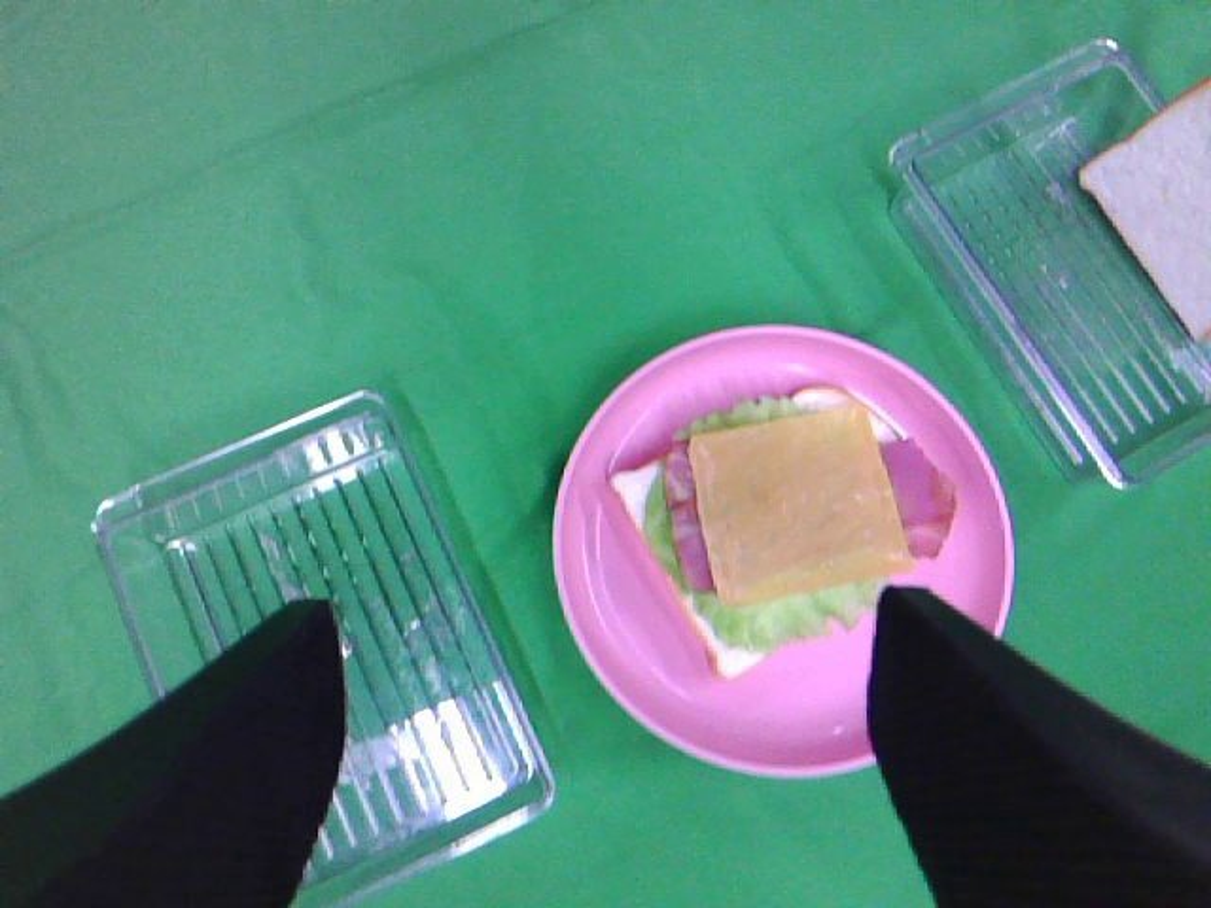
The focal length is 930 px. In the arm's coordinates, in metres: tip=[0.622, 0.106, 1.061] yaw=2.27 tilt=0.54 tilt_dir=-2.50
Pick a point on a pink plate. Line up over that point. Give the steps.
Pink plate: pixel (788, 717)
Going straight down, the gripper lands at: (563, 602)
Gap right in the image: about 0.105 m
Gap up in the image: about -0.051 m
Image right, in the arm's axes = (cos(yaw), sin(yaw)) = (cos(2.27), sin(2.27)) = (-0.644, 0.765)
Image up, in the arm's axes = (-sin(yaw), cos(yaw)) = (-0.765, -0.644)
Move = gap right * image right + gap up * image up = 0.105 * (-0.644, 0.765) + (-0.051) * (-0.765, -0.644) = (-0.029, 0.113) m
Target = tip + move = (0.622, 0.106) + (-0.029, 0.113) = (0.593, 0.219) m
Length of the move = sqrt((-0.029)^2 + 0.113^2) = 0.117 m
Lined up to begin with (within 0.02 m)? 0.117 >= 0.02, so no
